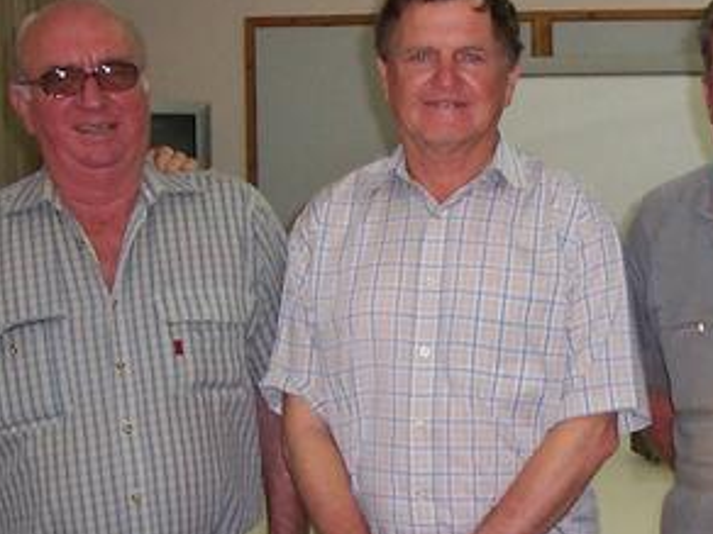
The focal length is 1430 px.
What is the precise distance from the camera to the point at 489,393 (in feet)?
6.05

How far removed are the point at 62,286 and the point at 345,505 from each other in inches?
21.3

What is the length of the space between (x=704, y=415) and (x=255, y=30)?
5464 mm

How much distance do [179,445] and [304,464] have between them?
22cm

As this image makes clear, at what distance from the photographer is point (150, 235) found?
2.16 metres

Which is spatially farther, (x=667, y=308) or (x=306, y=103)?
(x=306, y=103)

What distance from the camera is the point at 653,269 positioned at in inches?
84.1

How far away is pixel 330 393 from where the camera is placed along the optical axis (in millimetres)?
1959

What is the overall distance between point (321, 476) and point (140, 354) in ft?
1.12

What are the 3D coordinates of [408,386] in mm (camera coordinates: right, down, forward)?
(68, 156, 1861)

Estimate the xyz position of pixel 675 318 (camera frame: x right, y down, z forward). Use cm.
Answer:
(47, 8, 209)

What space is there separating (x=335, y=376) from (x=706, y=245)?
0.59 meters

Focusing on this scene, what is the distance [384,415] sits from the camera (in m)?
1.88

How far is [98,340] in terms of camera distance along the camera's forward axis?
6.81 feet

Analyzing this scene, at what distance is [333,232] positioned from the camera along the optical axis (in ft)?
6.52

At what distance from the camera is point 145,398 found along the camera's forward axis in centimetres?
206

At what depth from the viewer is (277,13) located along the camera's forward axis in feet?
23.7

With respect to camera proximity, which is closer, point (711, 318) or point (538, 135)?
point (711, 318)

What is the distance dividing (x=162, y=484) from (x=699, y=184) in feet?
2.99

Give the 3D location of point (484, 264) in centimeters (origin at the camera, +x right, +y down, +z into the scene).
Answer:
(17, 0, 187)
